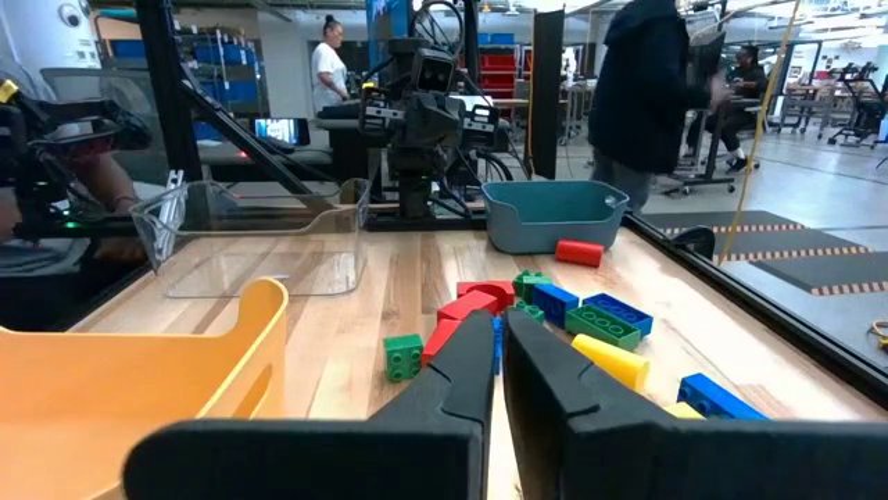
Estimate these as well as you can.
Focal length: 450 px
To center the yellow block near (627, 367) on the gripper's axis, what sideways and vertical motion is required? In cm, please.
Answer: Go 13.3 cm to the right and 15.9 cm down.
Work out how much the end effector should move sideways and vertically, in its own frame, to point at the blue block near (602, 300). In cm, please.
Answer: The sideways and vertical offset from the gripper's axis to the blue block near (602, 300) is 15.0 cm to the right and 15.8 cm down.
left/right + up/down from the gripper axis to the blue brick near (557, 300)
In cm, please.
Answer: The alignment correction needed for the blue brick near (557, 300) in the gripper's own frame is 9.9 cm to the right and 15.4 cm down.
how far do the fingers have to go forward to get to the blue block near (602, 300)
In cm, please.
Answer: About 33.1 cm.
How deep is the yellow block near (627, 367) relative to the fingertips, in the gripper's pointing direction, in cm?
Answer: 21.2 cm.
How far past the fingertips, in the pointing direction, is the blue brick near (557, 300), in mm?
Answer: Close to 322 mm.
